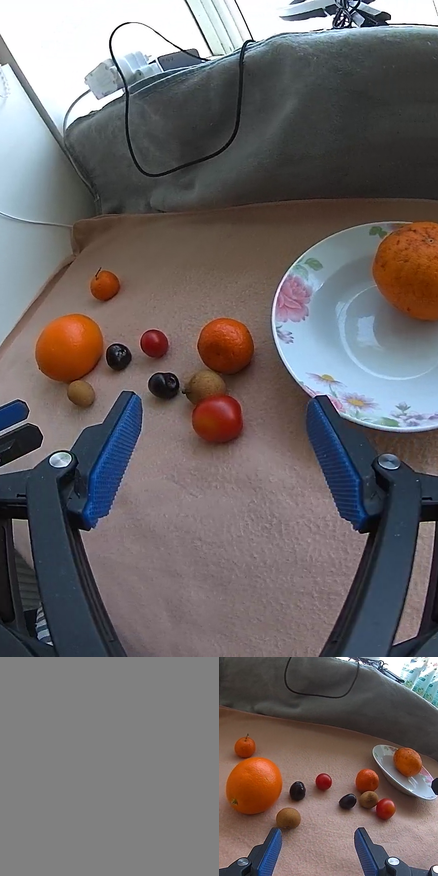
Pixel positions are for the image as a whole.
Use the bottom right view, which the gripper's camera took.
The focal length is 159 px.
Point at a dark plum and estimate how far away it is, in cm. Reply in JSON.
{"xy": [297, 791], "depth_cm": 20.8}
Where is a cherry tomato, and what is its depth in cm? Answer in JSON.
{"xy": [323, 781], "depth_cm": 22.9}
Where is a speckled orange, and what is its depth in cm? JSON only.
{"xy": [407, 761], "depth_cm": 29.9}
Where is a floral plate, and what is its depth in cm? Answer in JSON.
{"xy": [388, 765], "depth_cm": 33.4}
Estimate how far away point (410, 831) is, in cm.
21.8
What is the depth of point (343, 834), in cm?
19.1
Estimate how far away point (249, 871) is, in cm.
7.1
